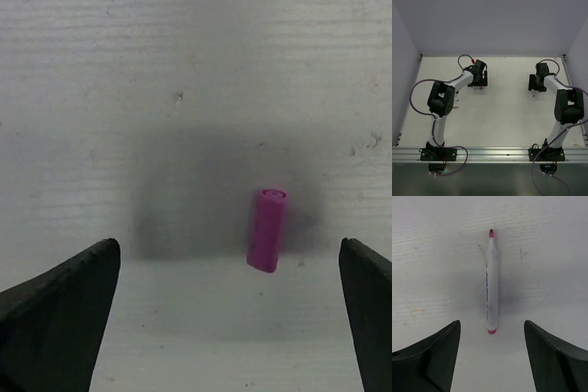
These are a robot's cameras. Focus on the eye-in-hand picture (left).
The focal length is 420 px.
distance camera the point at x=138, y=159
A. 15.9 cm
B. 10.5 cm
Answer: A.
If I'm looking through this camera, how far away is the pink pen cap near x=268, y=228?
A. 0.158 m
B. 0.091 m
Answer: A.
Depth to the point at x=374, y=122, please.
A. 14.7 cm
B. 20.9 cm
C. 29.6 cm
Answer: A.
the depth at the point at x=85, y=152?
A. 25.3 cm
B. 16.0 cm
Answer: B.
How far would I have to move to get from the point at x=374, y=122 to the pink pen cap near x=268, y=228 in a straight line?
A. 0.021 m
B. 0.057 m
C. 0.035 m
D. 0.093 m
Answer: B.
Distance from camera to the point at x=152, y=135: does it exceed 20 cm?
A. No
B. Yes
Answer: A.
